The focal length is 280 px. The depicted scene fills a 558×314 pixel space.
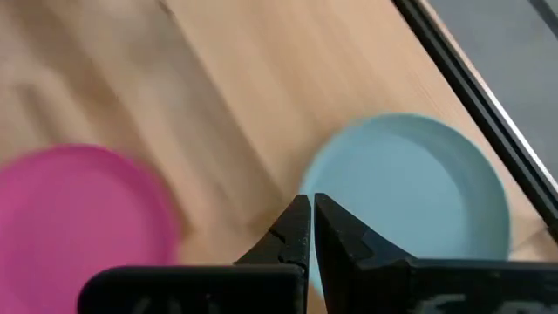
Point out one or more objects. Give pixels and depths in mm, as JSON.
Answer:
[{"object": "pale teal plate", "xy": [418, 182], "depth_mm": 251}]

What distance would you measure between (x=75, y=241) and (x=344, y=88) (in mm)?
299

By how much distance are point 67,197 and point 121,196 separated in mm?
52

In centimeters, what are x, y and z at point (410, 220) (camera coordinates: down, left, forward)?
(5.4, -10.9, 24.5)

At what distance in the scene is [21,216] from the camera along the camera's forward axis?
0.879 feet

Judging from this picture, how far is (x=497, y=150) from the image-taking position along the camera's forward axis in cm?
28.4

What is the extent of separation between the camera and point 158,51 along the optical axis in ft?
0.997

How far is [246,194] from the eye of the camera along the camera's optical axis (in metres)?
0.292

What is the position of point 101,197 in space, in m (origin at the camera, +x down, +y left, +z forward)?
(0.039, 0.180, 0.276)

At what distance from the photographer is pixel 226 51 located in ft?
0.885

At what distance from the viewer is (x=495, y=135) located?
0.920ft

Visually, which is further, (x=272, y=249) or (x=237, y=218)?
(x=237, y=218)

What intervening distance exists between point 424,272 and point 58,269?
1.118 feet

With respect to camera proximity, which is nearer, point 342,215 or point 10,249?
point 342,215

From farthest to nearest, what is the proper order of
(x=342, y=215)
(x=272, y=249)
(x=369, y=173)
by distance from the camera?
(x=369, y=173), (x=342, y=215), (x=272, y=249)

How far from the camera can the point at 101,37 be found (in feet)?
0.989

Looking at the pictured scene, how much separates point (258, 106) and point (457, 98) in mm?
198

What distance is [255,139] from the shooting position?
0.859 feet
